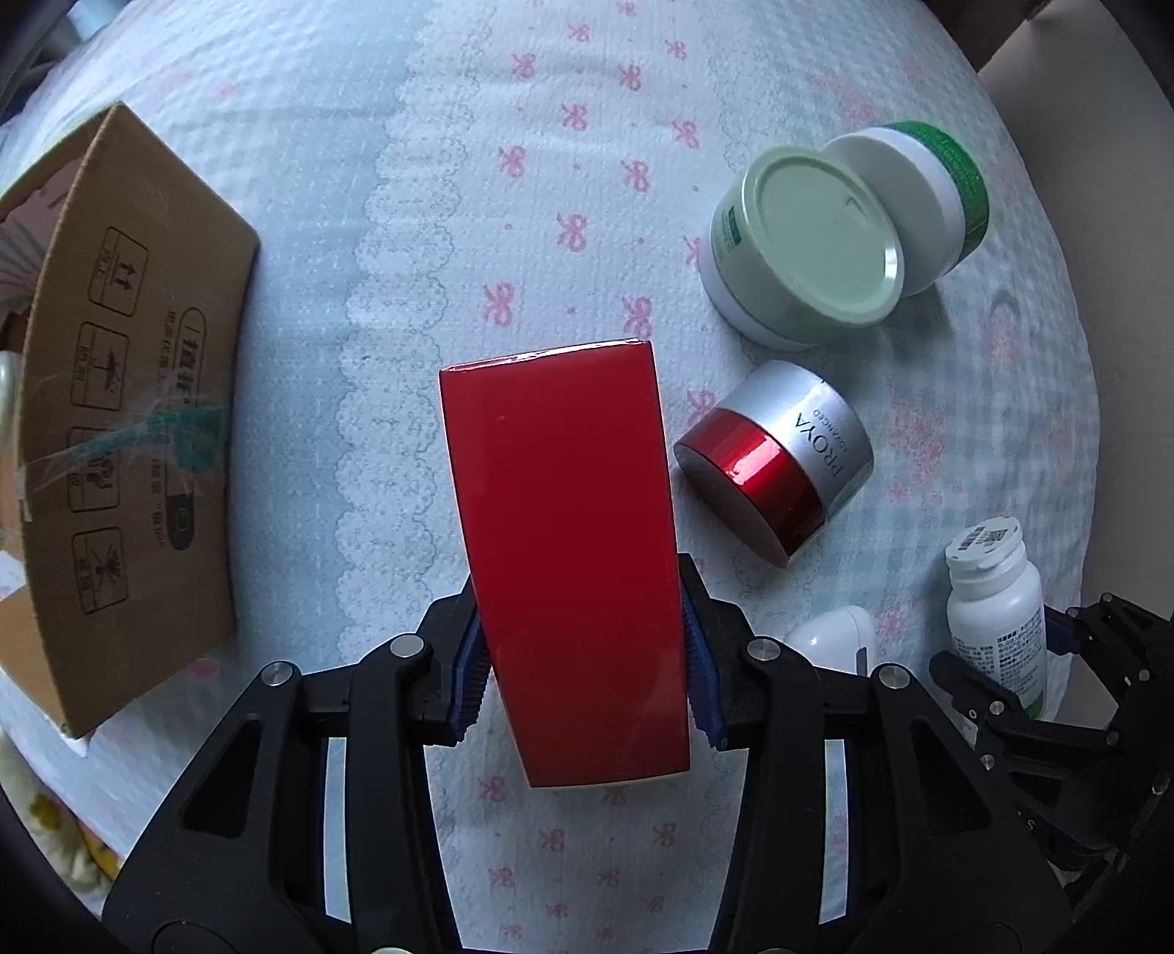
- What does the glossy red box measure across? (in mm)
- About 40 millimeters
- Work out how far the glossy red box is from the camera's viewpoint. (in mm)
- About 81 millimeters
